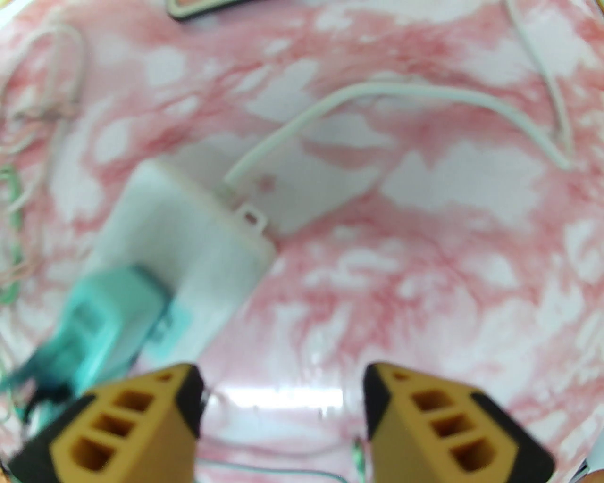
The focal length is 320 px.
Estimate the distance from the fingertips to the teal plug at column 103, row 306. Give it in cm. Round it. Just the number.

7

